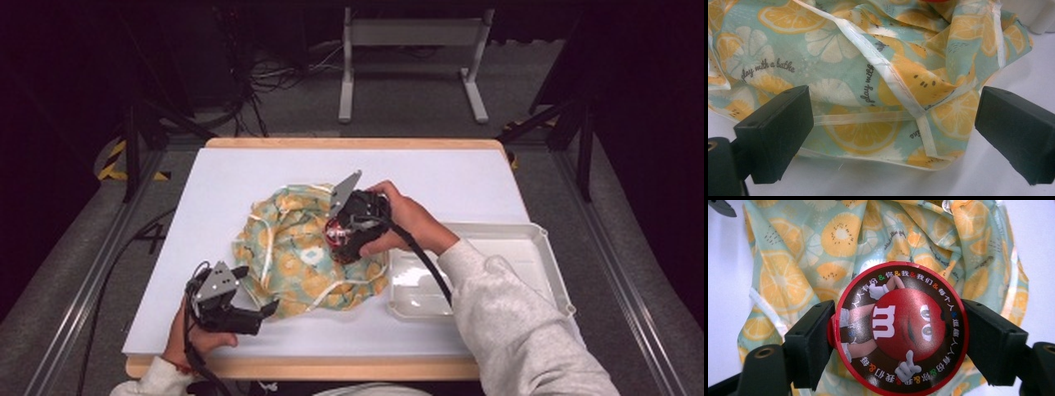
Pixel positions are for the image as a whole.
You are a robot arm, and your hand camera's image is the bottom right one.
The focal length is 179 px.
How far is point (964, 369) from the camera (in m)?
0.16
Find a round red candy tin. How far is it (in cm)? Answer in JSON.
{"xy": [898, 329], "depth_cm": 8.5}
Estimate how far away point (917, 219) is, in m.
0.20
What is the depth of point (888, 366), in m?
0.08
